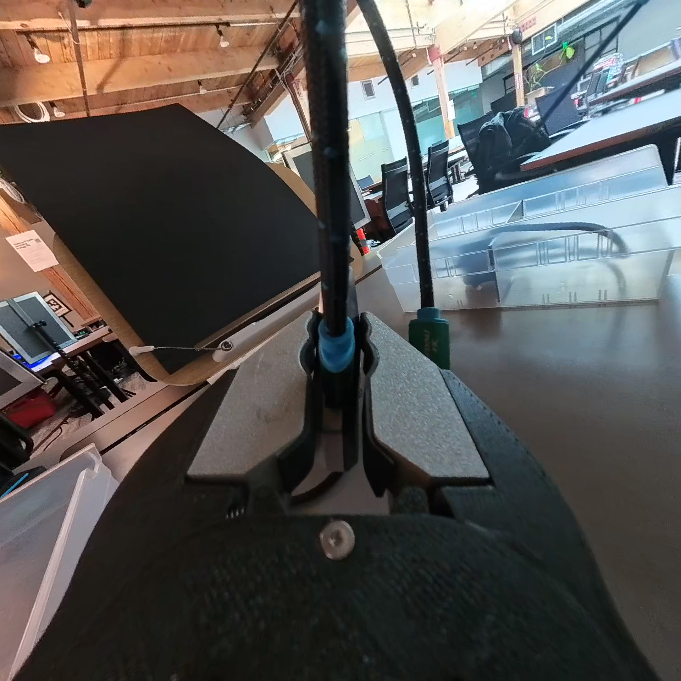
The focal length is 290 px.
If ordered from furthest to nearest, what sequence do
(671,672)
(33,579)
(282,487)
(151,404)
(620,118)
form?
(620,118)
(151,404)
(33,579)
(671,672)
(282,487)

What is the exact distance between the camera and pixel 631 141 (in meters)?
1.156

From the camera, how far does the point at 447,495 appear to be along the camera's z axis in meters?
0.060

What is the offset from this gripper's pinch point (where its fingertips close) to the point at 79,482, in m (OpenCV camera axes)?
(-0.155, 0.100, 0.018)

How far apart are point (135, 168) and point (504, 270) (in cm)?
50.0

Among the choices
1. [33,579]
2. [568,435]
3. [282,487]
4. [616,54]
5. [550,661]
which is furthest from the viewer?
[616,54]

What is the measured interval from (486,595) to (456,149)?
18.627 ft

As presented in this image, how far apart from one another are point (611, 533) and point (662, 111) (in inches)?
77.30

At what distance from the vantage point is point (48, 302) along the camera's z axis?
3785 mm

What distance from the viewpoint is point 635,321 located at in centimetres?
25.3

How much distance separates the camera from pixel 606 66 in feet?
13.271

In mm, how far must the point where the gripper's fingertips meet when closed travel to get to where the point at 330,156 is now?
96

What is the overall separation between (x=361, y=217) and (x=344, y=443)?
42.03 inches

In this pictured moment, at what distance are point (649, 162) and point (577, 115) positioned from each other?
10.502 feet

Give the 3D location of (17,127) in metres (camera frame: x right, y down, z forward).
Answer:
(-0.443, -0.292, 0.391)

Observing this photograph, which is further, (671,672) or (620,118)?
(620,118)

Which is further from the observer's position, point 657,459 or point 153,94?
point 153,94

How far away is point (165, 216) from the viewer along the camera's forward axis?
0.364 m

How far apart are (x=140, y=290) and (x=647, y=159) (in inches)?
23.79

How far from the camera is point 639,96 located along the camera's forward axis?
1.950 meters

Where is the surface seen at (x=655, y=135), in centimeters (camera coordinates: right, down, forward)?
(122.6, -79.7, 111.0)

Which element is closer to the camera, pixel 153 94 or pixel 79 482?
pixel 79 482

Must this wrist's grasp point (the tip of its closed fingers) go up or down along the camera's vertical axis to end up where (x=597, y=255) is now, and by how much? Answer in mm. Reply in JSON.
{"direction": "up", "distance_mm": 65}

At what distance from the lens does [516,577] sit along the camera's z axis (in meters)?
0.046

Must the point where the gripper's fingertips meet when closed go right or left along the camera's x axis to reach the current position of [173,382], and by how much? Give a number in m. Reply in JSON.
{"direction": "left", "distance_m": 0.176}

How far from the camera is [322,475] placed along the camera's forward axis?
0.239m

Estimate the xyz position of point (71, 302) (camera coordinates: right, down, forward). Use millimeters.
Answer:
(-3572, -511, 3794)
